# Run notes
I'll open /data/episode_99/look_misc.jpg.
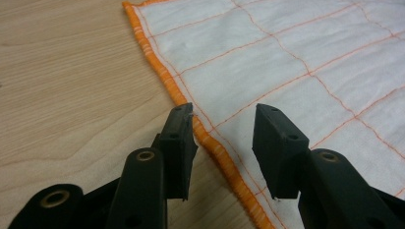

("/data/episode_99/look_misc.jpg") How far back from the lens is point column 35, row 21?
around 173 millimetres
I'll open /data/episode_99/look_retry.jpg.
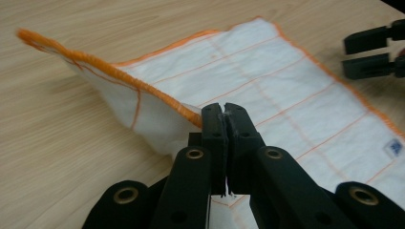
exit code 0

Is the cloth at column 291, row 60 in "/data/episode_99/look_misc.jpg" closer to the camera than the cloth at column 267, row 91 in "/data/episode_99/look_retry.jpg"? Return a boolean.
true
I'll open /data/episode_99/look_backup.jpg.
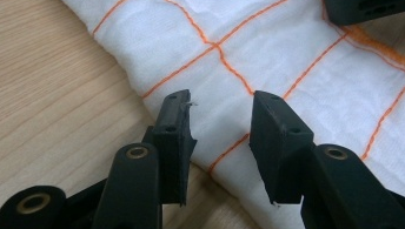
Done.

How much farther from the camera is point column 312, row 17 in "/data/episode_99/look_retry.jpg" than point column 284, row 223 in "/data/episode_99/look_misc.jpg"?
203 millimetres
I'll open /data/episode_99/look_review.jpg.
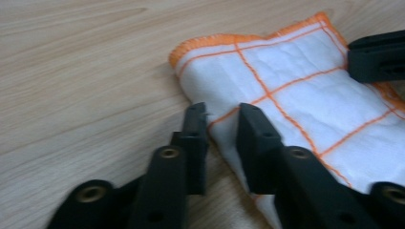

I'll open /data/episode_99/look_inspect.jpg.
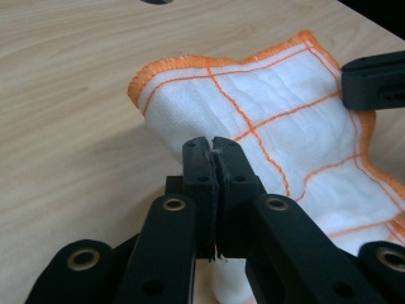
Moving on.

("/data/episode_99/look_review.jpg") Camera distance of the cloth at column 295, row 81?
around 115 millimetres
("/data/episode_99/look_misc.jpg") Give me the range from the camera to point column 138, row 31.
around 169 millimetres
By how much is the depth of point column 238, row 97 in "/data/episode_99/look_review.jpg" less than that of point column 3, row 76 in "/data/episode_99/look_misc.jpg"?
47 millimetres
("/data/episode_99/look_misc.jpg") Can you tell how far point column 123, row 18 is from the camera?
around 180 millimetres
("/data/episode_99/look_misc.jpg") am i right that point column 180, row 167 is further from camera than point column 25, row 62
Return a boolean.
false
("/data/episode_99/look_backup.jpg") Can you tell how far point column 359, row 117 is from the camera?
around 132 millimetres
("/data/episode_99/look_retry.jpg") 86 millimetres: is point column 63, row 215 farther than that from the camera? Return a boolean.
true
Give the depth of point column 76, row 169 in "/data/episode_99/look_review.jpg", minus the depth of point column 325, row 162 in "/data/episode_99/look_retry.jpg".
-86 millimetres
